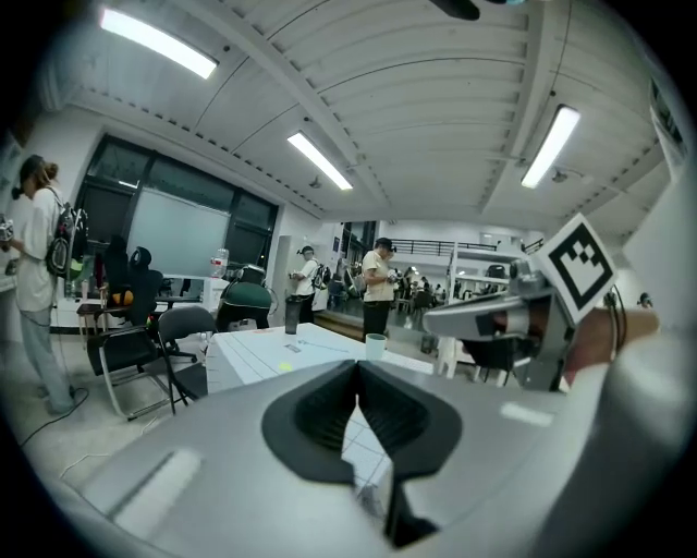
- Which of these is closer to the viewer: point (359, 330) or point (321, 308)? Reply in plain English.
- Should be point (359, 330).
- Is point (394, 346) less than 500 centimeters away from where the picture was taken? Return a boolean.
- true
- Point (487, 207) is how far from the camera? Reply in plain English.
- Looks like 235 centimeters.
